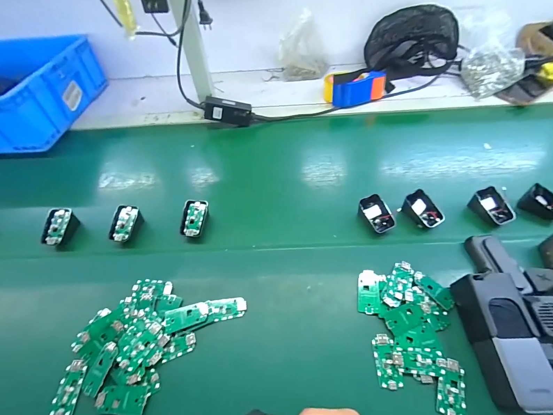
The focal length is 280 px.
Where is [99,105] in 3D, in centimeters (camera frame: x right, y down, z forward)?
(-54.7, -31.7, 85.8)

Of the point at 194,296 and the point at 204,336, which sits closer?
the point at 204,336

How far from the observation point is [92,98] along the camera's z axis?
0.861 metres

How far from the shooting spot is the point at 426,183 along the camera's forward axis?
22.65 inches

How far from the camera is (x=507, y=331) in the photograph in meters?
0.343

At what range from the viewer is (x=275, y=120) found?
74.7 centimetres

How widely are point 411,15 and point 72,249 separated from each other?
1.008 metres

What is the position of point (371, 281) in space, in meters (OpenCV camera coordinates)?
(0.149, 0.115, 0.434)

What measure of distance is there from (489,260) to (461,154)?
0.954 ft

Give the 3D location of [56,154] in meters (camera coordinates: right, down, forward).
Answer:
(-0.645, -0.157, 0.811)

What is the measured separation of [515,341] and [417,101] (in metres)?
0.626

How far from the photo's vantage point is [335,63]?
2.998 feet

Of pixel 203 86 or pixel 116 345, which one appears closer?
pixel 116 345

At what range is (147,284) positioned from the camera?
0.450m

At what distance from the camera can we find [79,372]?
38.0 centimetres

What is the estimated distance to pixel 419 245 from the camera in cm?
49.6

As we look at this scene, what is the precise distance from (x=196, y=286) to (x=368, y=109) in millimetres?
629

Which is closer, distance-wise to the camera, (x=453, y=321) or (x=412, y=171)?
(x=453, y=321)

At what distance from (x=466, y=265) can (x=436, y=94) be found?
533mm

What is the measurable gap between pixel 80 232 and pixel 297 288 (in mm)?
452

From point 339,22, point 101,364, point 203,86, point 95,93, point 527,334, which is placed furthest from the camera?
point 339,22

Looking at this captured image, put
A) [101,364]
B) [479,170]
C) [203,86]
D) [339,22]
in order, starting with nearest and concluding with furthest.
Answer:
[101,364], [479,170], [203,86], [339,22]

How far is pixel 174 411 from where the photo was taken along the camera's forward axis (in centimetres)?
35.9
